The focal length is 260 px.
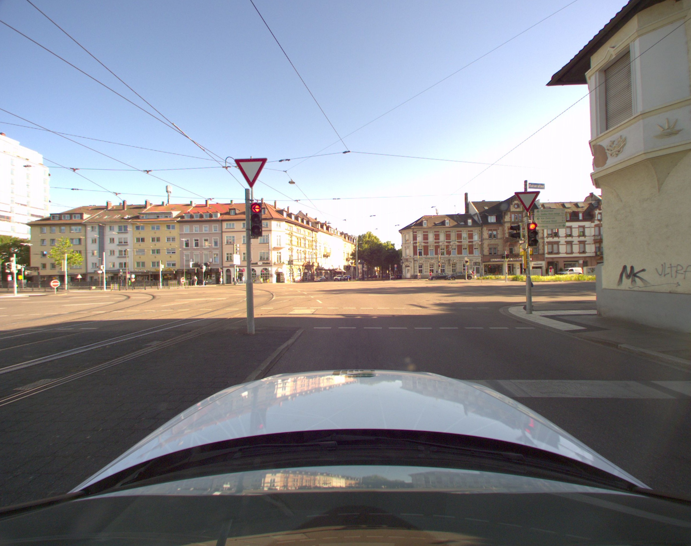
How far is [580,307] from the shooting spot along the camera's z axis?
31.6ft

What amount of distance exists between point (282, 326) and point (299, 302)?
5797mm

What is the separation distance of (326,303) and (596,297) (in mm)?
9580

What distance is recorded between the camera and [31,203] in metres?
79.0

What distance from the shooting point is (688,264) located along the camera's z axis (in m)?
5.63

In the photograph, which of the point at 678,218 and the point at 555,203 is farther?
the point at 555,203

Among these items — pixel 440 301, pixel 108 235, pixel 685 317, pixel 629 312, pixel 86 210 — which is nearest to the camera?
pixel 685 317

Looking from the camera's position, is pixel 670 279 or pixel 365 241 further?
pixel 365 241

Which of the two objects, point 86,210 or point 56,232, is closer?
point 56,232

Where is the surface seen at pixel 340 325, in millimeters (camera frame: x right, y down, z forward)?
(-278, 1518, 7433)

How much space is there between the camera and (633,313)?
668cm

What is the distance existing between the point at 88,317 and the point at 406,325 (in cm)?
1138

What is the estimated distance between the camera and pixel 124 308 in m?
12.5

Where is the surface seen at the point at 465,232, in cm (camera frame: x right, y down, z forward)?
(2560, -853, 5750)

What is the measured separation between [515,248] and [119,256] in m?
88.5

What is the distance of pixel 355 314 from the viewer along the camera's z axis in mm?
9083

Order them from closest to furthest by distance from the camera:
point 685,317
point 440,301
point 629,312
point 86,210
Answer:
point 685,317 → point 629,312 → point 440,301 → point 86,210

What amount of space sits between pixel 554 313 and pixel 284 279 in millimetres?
54753

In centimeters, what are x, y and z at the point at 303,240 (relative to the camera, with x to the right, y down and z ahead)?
(-1243, -817, 6919)

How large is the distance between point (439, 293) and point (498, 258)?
46210 millimetres

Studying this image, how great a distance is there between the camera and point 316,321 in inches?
316

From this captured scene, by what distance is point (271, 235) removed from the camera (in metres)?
58.0

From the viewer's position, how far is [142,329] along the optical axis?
7.04 m
